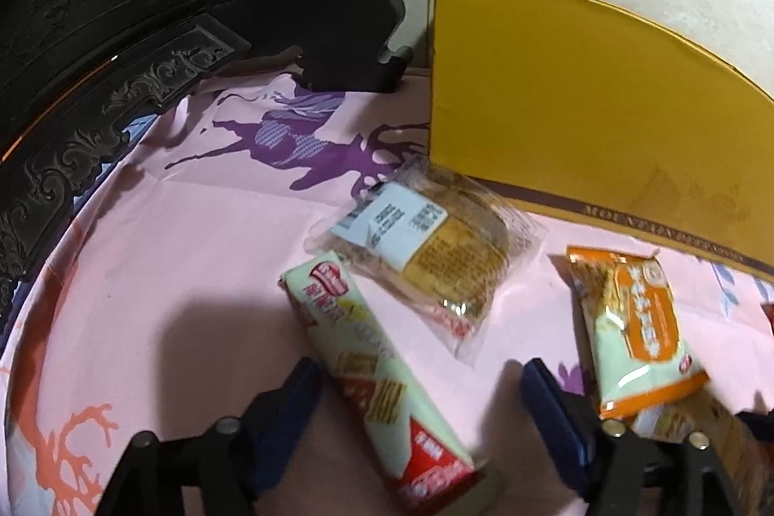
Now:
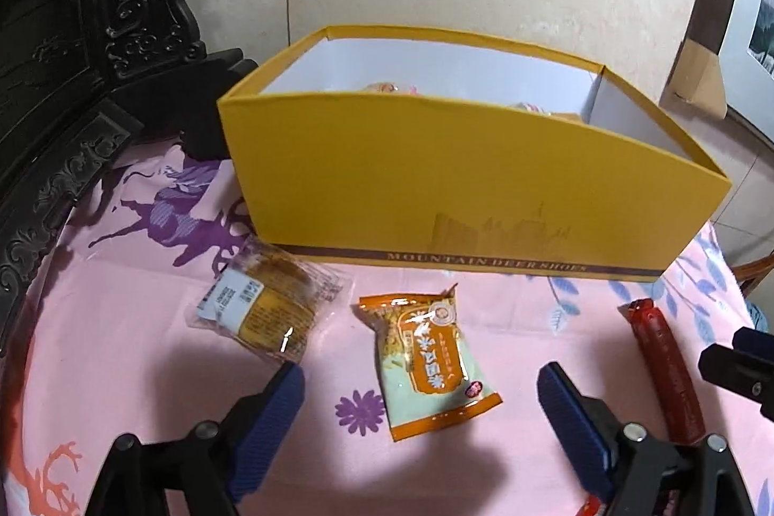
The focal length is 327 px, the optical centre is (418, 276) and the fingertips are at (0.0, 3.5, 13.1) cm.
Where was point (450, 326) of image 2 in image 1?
[665, 288]
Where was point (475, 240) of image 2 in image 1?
[675, 206]
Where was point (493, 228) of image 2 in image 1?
[695, 195]
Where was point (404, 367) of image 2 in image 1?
[619, 329]
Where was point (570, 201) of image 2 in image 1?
[759, 185]
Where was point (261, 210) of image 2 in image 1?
[454, 122]
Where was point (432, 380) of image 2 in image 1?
[648, 347]
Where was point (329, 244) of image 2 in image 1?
[523, 183]
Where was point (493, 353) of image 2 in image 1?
[688, 330]
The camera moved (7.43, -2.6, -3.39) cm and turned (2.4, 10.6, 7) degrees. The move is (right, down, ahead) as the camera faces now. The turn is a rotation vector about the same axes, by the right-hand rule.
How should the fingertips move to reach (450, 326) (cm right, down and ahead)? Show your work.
In image 1: (665, 288)
Lens distortion: too large to triangulate
Depth ≈ 17.2 cm
Right of the camera = (x - centre x) × depth / focal length = (450 - 418) × 17.2 / 327 = 1.7 cm
Down from the camera = (y - centre y) × depth / focal length = (326 - 276) × 17.2 / 327 = 2.6 cm
Offset = (right, down, depth) - fingertips = (1.7, 2.6, 17.2) - (0.0, 3.5, 13.1) = (1.7, -0.9, 4.1) cm
Between the fingers? no
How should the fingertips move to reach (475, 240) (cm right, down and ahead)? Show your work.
In image 1: (675, 206)
Lens distortion: too large to triangulate
Depth ≈ 19.7 cm
Right of the camera = (x - centre x) × depth / focal length = (475 - 418) × 19.7 / 327 = 3.4 cm
Down from the camera = (y - centre y) × depth / focal length = (240 - 276) × 19.7 / 327 = -2.2 cm
Offset = (right, down, depth) - fingertips = (3.4, -2.2, 19.7) - (0.0, 3.5, 13.1) = (3.4, -5.7, 6.6) cm
Between the fingers? no
